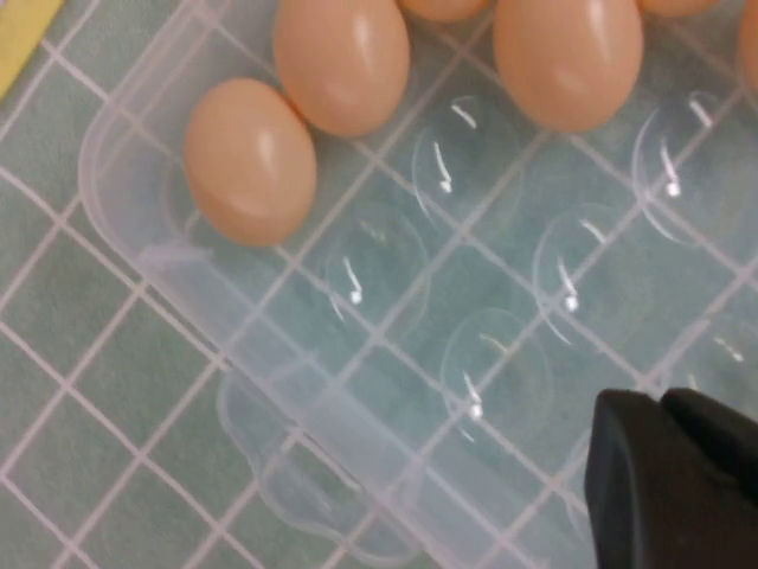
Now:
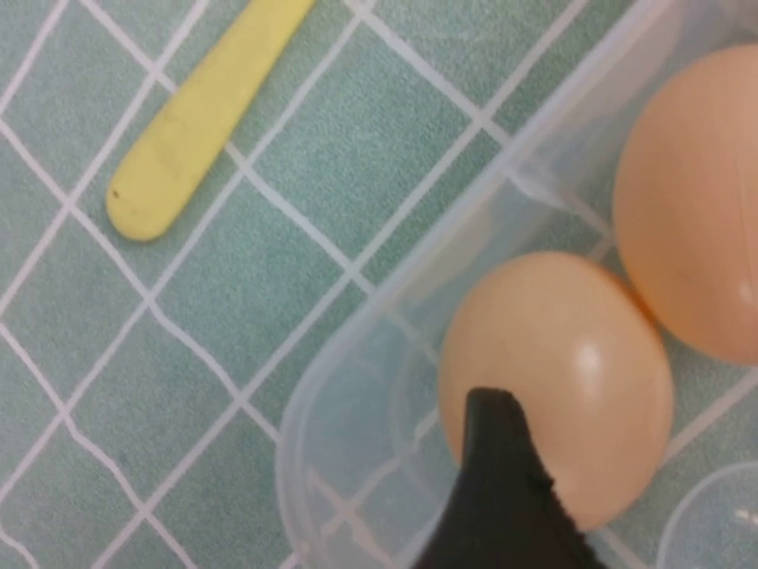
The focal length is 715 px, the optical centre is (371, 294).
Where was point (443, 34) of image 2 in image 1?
out of view
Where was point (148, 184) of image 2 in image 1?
out of view
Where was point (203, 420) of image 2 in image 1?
[32, 242]
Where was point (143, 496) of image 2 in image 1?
out of view
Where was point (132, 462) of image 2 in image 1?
out of view
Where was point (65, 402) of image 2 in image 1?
out of view
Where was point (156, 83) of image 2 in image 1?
out of view
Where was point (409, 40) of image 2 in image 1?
out of view
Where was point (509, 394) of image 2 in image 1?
on the gripper
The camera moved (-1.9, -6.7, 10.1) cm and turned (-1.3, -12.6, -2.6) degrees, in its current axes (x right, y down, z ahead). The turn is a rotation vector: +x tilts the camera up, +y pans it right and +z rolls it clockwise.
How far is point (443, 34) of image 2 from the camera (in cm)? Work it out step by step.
In image 1: out of view, so can't triangulate
Depth ≈ 17.4 cm
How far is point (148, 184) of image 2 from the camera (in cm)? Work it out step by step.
In image 1: out of view, so can't triangulate
Depth ≈ 19.7 cm
